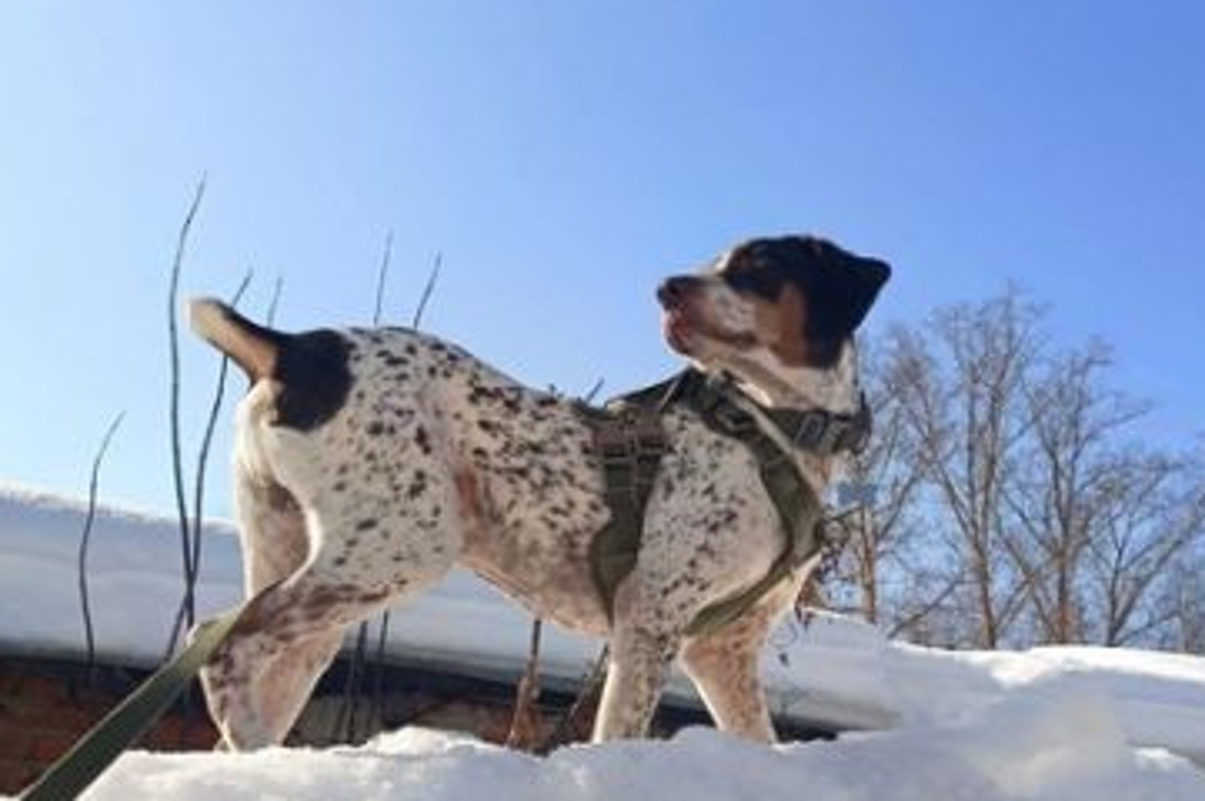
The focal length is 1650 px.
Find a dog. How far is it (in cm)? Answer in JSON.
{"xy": [545, 488], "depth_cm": 165.5}
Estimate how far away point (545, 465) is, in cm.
166.0
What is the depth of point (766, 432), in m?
1.604
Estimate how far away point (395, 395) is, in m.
1.650
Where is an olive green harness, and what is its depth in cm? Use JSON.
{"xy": [726, 418], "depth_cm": 161.8}
